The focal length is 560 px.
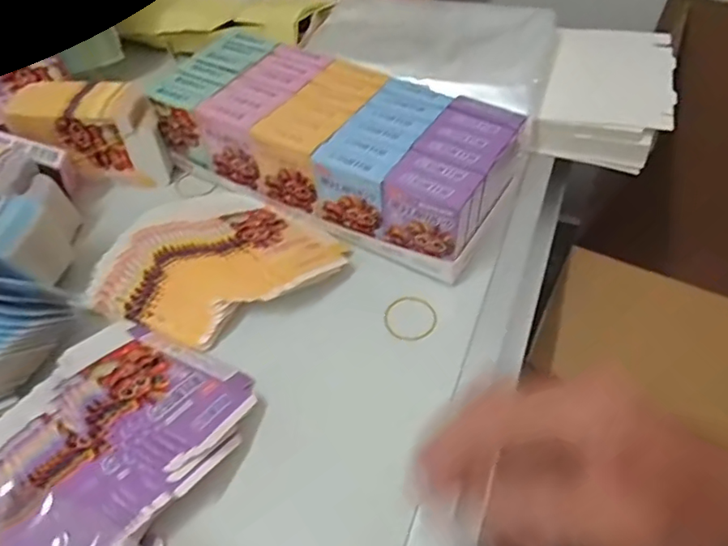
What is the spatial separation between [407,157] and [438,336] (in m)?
0.147

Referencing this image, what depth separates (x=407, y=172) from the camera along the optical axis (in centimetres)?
43.0

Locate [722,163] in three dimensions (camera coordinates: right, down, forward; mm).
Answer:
(462, -141, 721)

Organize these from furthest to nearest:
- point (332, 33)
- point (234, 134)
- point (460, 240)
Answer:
1. point (332, 33)
2. point (234, 134)
3. point (460, 240)

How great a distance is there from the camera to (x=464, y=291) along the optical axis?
0.476 meters

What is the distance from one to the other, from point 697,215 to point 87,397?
806mm

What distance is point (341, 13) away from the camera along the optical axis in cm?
64.8

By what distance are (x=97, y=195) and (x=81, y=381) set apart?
0.273 metres

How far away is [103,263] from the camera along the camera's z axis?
50.5 centimetres

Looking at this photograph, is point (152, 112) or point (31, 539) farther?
point (152, 112)

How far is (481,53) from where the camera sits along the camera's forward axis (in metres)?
0.590

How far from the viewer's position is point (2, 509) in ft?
1.158

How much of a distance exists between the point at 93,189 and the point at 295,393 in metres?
0.345

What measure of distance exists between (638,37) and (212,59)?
493mm

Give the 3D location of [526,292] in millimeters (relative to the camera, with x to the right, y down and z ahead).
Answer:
(150, 18, 517)

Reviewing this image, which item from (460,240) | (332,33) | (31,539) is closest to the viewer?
(31,539)

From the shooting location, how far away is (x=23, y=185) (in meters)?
0.499

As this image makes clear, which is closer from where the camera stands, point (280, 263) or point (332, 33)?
point (280, 263)

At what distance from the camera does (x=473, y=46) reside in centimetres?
59.5

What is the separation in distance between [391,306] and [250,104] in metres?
0.221

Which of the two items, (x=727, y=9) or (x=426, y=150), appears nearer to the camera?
(x=426, y=150)

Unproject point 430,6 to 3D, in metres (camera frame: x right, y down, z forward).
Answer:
(0.079, -0.318, 0.666)

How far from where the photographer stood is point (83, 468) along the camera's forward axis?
0.362 m
